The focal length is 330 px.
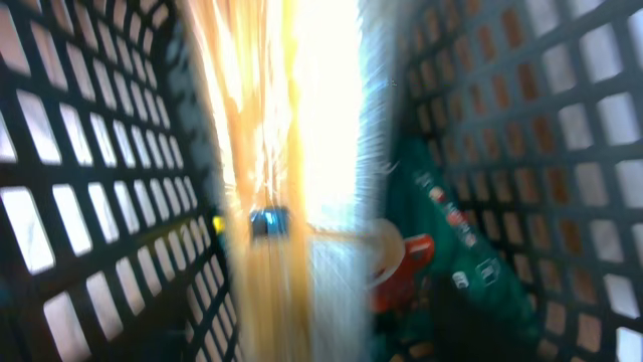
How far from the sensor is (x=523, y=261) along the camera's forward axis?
0.797 ft

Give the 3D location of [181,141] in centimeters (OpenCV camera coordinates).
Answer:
(-12.3, -3.4, 29.2)

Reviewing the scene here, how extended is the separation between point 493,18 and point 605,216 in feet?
0.452

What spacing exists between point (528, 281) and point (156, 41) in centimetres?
36.2

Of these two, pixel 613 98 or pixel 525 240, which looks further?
pixel 525 240

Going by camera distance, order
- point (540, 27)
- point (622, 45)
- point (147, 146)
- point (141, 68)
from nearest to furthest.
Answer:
point (622, 45) → point (540, 27) → point (147, 146) → point (141, 68)

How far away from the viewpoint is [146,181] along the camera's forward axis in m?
0.211

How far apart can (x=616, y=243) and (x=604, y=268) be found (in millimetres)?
20

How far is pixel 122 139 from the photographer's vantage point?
0.649ft

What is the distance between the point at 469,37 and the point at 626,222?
15.0cm

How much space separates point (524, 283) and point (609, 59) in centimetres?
16.4

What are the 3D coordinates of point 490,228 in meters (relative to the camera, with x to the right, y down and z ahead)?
(0.141, 0.040, 0.265)

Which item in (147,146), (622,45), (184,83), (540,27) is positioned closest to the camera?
(622,45)

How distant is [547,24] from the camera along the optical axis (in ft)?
0.593

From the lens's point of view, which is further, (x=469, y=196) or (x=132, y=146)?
(x=469, y=196)

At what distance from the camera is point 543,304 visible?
0.236 metres

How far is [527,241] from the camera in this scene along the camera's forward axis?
23.5 cm

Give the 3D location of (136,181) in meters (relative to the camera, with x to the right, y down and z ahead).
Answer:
(-0.112, 0.001, 0.199)

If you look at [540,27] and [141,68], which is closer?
[540,27]

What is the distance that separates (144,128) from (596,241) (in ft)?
0.985

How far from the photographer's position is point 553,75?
0.186 metres

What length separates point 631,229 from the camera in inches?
6.78

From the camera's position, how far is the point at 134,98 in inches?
8.99
